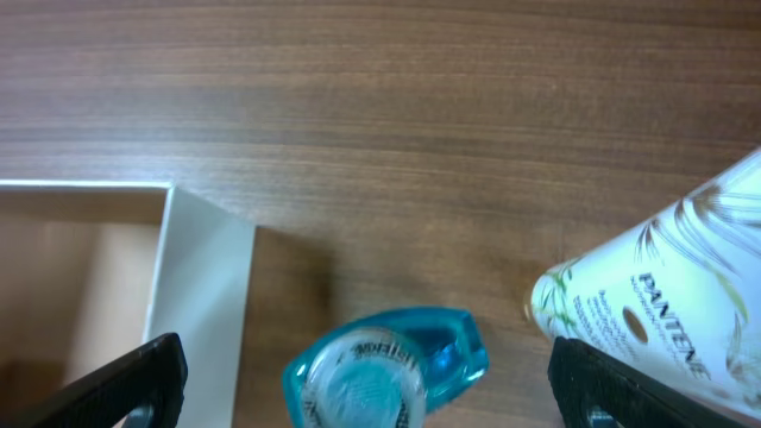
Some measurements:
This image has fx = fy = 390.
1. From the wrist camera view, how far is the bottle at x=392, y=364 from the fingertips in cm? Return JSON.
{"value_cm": 0.5}
